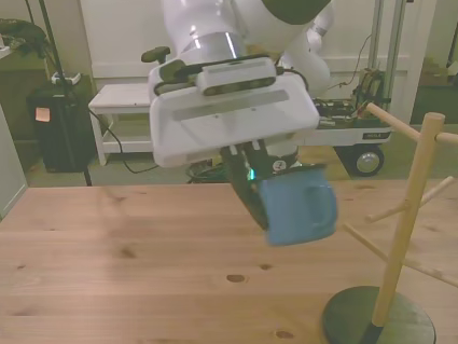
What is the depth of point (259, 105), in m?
0.498
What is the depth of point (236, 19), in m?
0.544
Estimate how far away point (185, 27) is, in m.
0.504
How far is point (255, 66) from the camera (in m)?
0.587
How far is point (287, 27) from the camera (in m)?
0.522
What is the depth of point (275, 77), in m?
0.511
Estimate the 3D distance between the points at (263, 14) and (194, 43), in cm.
9.6
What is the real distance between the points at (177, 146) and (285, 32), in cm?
20.7
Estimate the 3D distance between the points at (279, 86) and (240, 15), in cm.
11.0
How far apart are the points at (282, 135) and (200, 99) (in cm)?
11.0
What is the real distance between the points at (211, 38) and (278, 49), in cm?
11.5
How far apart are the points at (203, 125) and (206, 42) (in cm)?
9.6
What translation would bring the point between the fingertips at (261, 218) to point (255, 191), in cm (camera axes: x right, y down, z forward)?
-0.6, -3.0, -0.3
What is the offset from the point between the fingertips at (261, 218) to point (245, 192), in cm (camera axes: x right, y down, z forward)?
-1.9, -2.9, -0.5
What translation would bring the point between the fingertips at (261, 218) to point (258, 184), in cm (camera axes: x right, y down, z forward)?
-0.4, -3.7, -0.1
